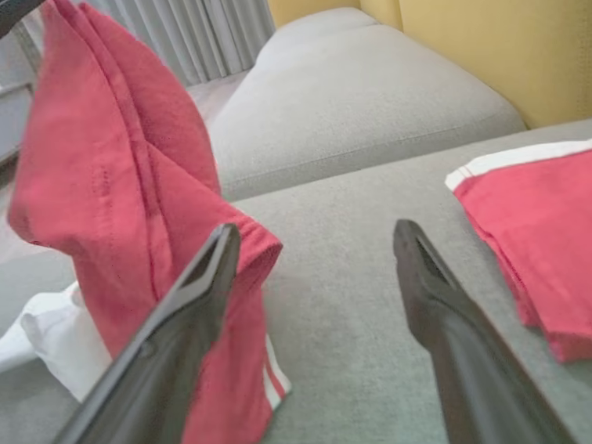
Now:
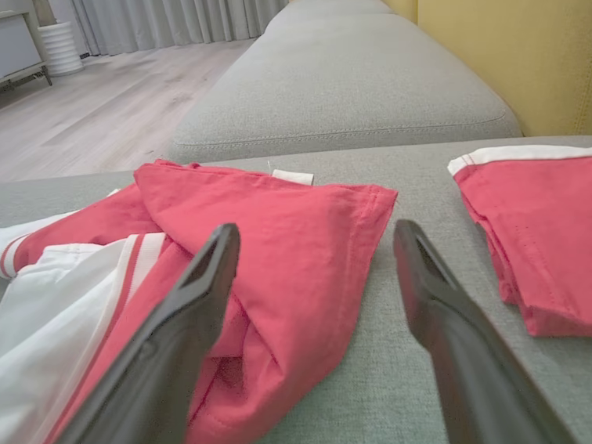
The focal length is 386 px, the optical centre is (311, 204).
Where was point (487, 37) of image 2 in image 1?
[473, 33]
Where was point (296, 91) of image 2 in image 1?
[289, 120]
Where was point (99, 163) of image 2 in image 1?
hidden
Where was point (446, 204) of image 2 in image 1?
[451, 221]
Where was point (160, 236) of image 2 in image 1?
hidden
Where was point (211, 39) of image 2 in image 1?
[207, 78]
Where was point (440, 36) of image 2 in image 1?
[427, 38]
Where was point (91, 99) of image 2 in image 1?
hidden
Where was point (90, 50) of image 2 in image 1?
hidden
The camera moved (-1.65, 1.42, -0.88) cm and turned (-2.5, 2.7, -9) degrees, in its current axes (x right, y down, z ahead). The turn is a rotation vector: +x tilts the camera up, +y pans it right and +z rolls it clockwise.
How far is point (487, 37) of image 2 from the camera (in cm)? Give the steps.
In image 1: (473, 33)
Lens distortion: small
With the camera's turn undone = (473, 33) rotated by (2.5, -2.7, 9) degrees = (481, 42)
Parallax in x = 481 − 487 = -6 px, too small to triangulate
Depth by eye ≈ 72.8 cm
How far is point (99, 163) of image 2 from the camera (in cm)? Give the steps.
In image 1: hidden, so can't triangulate
Depth by eye ≈ 140.9 cm
